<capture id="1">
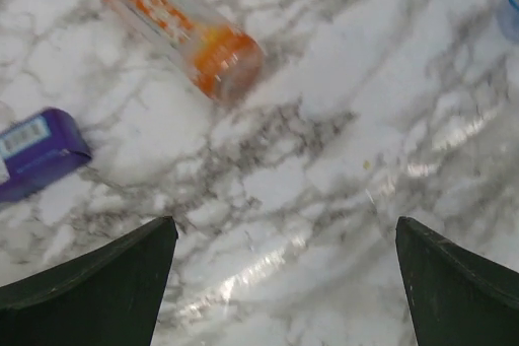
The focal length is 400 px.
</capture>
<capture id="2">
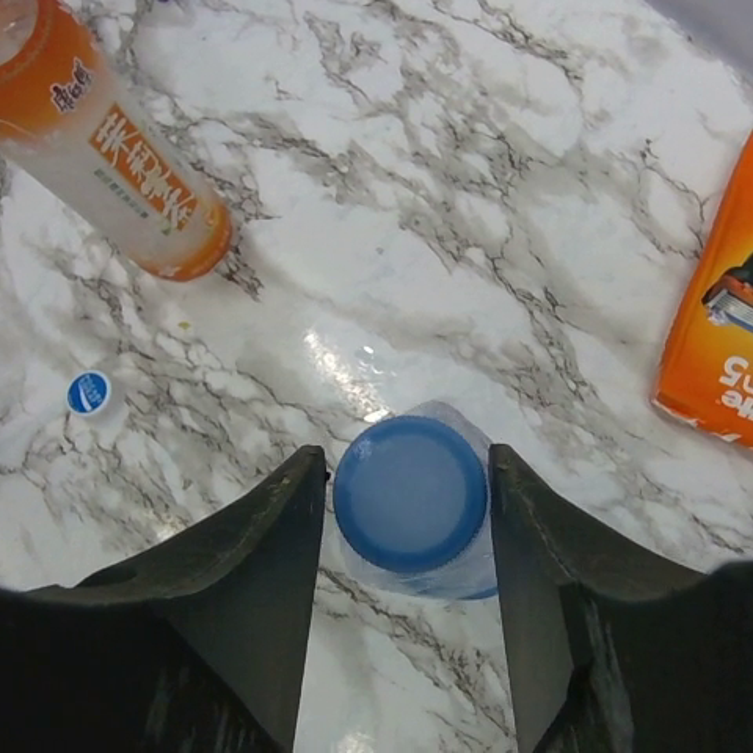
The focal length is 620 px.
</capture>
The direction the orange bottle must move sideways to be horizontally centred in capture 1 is right.
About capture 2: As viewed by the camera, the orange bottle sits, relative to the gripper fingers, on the left.
